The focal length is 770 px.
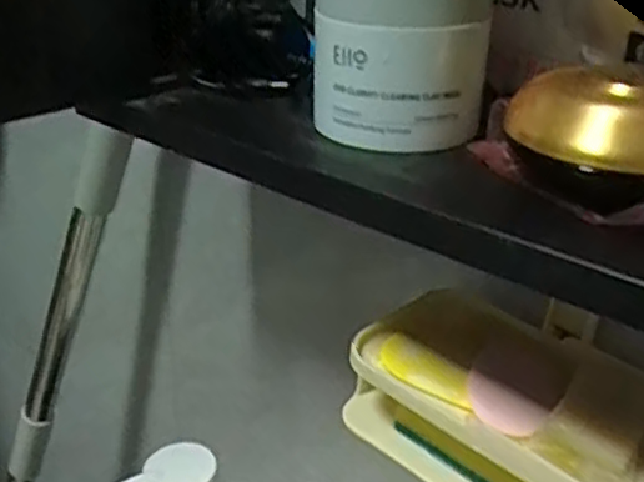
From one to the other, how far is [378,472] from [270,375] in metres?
0.11

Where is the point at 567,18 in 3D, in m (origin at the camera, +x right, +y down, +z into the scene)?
(0.100, -0.091, 0.321)

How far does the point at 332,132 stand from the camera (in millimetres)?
324

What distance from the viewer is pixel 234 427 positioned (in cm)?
65.1

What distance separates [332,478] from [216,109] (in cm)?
31.3

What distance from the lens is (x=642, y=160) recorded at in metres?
0.25

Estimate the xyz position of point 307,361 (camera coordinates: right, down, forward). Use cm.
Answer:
(-1.0, 8.5, 54.3)

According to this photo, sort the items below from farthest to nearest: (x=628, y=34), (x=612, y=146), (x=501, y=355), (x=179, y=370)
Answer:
(x=179, y=370), (x=501, y=355), (x=628, y=34), (x=612, y=146)

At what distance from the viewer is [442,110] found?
308 millimetres

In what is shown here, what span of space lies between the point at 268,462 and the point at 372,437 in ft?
0.92

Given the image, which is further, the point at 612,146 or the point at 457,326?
the point at 457,326

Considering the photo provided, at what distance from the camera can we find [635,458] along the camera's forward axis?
313mm

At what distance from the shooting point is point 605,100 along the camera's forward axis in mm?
260

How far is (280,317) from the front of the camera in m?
0.55

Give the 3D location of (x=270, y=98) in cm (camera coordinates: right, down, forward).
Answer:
(-2.5, -6.8, 37.1)

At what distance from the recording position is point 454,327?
37.3cm

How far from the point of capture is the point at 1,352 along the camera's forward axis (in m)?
1.01

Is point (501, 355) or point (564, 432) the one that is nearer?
point (564, 432)

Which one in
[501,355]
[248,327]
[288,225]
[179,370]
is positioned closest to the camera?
[501,355]

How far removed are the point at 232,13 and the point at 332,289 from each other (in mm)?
197

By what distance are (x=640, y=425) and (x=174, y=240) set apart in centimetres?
36.9

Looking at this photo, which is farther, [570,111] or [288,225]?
[288,225]

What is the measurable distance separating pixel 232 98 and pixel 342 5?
86mm
